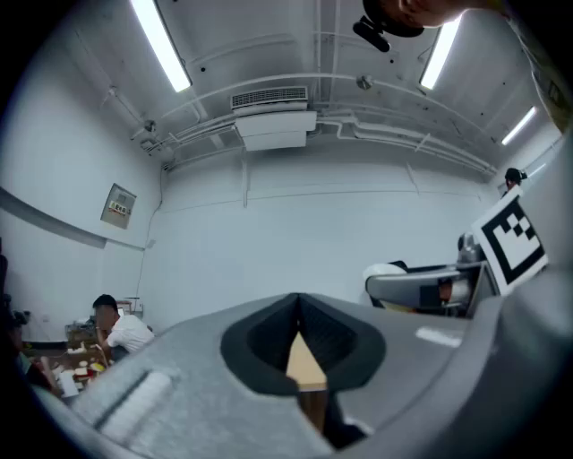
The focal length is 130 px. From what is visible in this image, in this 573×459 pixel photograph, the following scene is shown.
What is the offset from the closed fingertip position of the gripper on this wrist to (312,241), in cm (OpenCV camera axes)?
(23.6, 7.9, 126.9)

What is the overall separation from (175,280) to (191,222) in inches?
29.86

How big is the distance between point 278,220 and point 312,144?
1302 millimetres

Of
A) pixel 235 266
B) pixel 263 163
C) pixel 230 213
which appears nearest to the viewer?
pixel 235 266

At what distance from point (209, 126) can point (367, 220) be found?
89.26 inches

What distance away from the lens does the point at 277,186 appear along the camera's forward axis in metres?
1.620

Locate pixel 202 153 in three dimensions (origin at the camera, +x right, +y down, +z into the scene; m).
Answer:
(-1.412, -1.227, 1.818)

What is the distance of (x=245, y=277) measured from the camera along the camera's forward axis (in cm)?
131.1

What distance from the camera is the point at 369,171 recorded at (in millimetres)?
1616

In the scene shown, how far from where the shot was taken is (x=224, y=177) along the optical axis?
1.720 m

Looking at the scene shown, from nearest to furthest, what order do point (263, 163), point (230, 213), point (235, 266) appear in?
point (235, 266) → point (230, 213) → point (263, 163)

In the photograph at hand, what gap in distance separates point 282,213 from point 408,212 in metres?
1.616

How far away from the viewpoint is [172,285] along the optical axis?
1.291 metres

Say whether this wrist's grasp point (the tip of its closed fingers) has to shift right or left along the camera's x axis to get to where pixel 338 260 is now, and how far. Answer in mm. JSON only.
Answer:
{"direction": "right", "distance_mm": 492}

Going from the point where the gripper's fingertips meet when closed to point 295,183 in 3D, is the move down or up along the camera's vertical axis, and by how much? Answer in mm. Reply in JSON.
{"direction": "up", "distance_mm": 616}

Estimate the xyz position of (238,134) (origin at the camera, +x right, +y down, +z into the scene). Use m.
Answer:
(-0.699, -1.307, 1.573)

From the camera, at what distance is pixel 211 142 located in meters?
1.683

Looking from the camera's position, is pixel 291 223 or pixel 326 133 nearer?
pixel 291 223

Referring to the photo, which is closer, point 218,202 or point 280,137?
point 280,137

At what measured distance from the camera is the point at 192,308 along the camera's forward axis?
47.62 inches

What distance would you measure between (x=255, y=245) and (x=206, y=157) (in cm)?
162.1

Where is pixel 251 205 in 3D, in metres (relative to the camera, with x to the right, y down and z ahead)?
(-0.453, -0.275, 1.556)

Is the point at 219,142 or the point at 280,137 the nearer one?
the point at 280,137

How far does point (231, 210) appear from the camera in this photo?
155.7 cm

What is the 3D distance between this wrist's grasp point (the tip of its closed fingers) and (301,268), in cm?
124.7

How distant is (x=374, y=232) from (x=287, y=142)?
148.3 cm

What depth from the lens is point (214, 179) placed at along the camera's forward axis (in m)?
1.720
